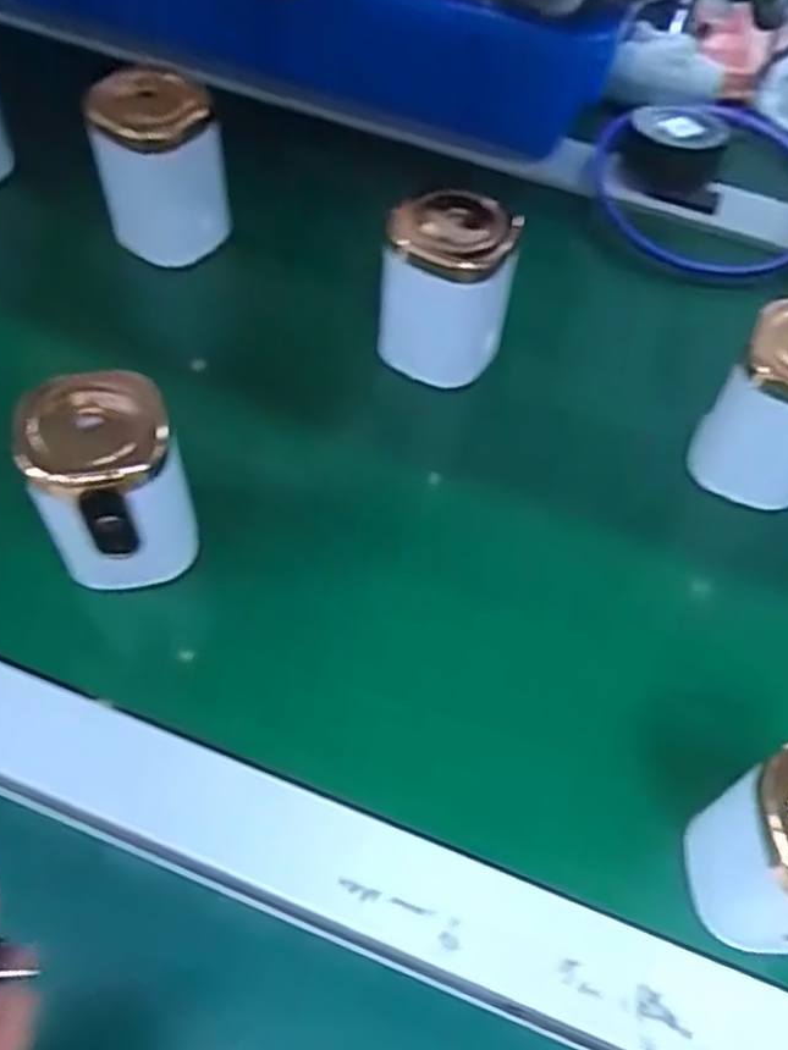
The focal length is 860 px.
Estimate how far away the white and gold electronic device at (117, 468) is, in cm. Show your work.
Edges: (70, 373), (140, 589)
True span ≈ 9.0 cm
Span in the image = √((140 - 70)² + (589 - 373)²) = 227 px
Depth = focal length · true span / span in the image = 860 · 9.0 / 227 = 34.1 cm
